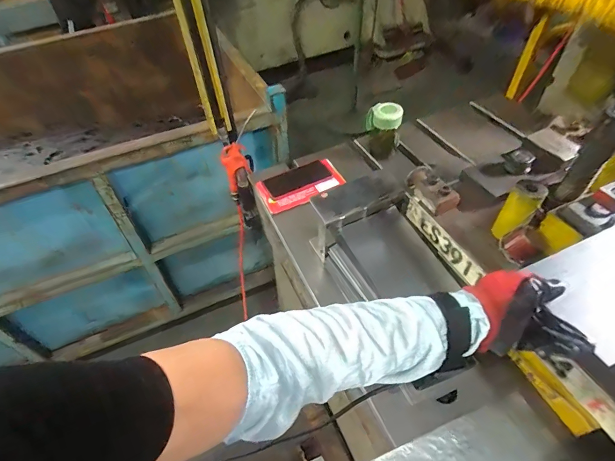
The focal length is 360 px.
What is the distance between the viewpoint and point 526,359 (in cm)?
55.6

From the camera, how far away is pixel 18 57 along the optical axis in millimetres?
1543

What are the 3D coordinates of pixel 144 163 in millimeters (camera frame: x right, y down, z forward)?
(-500, -204, 1064)

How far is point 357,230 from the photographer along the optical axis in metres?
0.668

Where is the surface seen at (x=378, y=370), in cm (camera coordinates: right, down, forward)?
(6.4, 12.8, 33.6)

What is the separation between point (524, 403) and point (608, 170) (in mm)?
386

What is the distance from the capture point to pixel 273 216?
0.821 m

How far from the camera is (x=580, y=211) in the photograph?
51.6cm

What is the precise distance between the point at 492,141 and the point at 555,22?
430 mm

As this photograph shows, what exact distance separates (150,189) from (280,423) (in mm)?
1047

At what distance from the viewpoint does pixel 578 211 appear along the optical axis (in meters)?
0.517

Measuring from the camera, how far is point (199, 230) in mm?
1359

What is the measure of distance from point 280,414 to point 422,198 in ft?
1.508

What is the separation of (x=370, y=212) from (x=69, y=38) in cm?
170.2

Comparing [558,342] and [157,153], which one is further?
[157,153]

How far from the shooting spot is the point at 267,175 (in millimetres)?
933

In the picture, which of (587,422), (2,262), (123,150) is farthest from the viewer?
(2,262)

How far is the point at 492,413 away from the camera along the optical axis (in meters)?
0.544

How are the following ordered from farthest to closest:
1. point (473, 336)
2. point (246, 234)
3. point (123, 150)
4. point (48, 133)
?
point (48, 133) > point (246, 234) > point (123, 150) > point (473, 336)

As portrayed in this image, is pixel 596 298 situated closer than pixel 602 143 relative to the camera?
Yes

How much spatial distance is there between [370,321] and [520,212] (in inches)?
13.30

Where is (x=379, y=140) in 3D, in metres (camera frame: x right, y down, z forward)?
(0.182, -0.232, 0.942)

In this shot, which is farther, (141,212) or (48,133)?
(48,133)
